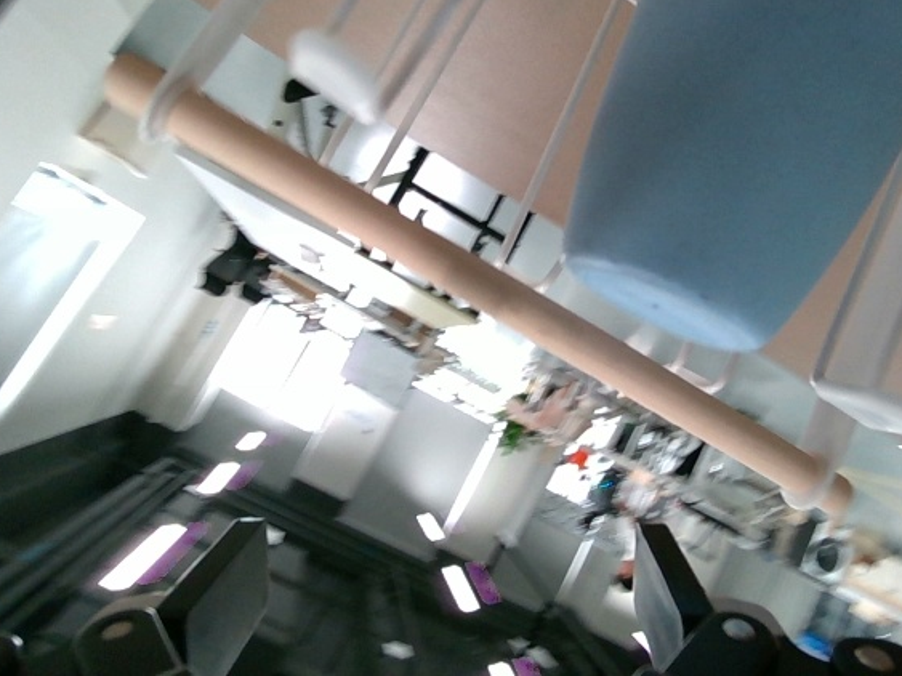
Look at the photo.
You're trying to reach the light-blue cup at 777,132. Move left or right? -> Right
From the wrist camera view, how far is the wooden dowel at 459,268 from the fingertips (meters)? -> 0.07 meters
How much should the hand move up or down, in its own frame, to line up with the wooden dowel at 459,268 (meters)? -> Up 0.07 meters
